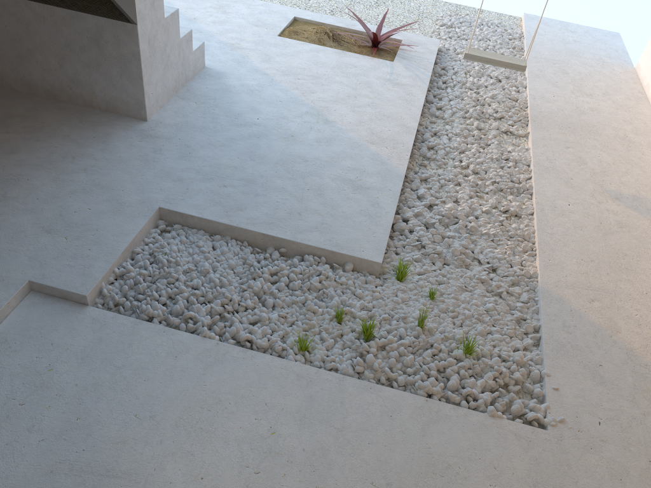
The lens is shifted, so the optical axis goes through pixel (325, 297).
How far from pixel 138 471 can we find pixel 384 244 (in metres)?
1.63

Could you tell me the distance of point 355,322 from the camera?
2625mm

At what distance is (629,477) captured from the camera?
2.19 metres

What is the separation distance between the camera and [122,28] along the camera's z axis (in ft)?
10.3

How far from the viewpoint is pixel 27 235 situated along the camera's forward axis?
2.65m

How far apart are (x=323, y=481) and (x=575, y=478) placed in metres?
0.97

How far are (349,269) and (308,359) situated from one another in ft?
2.00

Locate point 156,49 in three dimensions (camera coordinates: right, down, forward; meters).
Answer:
(-1.02, -1.50, 3.40)

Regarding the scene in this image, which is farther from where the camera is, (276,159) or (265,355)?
(276,159)

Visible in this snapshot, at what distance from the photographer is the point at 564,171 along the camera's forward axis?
12.6 ft

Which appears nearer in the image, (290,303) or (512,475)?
(512,475)

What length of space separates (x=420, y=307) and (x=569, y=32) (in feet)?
16.2

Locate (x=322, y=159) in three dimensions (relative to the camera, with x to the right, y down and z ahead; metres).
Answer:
(-0.02, -0.84, 3.45)

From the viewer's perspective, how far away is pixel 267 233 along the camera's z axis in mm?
2879

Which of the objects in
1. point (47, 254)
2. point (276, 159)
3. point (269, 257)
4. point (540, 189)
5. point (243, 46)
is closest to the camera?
point (47, 254)

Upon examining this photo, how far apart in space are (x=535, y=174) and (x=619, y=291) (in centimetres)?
112

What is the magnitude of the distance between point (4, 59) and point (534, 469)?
3.74m

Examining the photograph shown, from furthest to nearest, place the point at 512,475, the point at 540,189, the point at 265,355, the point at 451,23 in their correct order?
1. the point at 451,23
2. the point at 540,189
3. the point at 265,355
4. the point at 512,475

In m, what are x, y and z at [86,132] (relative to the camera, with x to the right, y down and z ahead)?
(-1.42, -0.98, 3.34)

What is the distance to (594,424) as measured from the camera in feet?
7.71

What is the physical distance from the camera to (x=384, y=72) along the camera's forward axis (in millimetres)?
4516

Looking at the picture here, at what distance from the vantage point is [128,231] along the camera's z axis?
275 centimetres
